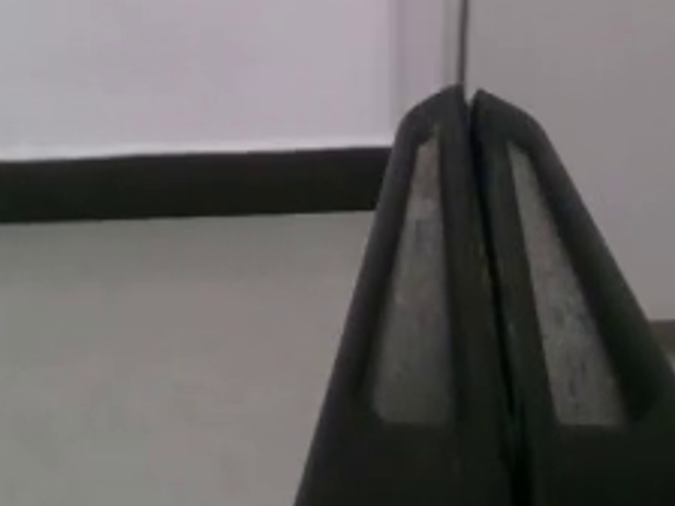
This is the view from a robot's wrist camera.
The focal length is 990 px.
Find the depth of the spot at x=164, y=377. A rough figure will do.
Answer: Roughly 717 mm from the viewpoint.
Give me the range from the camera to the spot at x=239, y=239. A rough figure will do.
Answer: Looks like 788 mm.
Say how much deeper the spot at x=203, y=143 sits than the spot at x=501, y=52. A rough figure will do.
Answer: Something like 327 mm.
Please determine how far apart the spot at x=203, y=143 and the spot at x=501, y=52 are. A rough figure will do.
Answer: It's about 373 mm.
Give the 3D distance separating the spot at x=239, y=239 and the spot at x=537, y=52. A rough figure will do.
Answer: 389 mm
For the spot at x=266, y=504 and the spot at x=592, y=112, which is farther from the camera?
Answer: The spot at x=266, y=504, I'd say.
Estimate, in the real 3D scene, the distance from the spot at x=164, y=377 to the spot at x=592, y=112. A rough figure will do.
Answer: approx 381 mm
